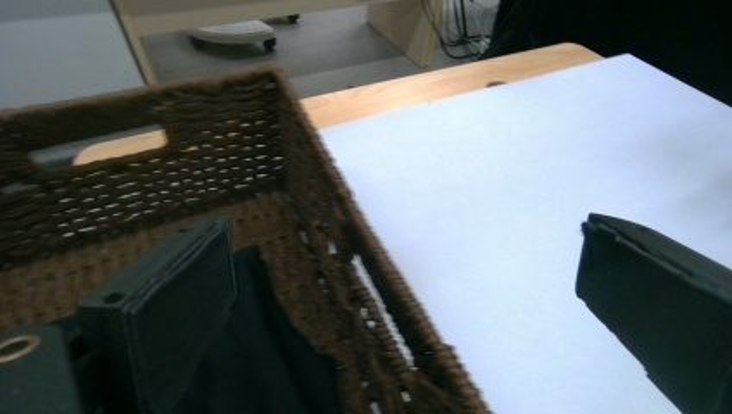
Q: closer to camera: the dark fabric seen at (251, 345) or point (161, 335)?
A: point (161, 335)
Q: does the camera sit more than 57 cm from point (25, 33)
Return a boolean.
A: True
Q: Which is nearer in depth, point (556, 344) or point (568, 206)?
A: point (556, 344)
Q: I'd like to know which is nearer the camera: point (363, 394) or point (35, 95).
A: point (363, 394)
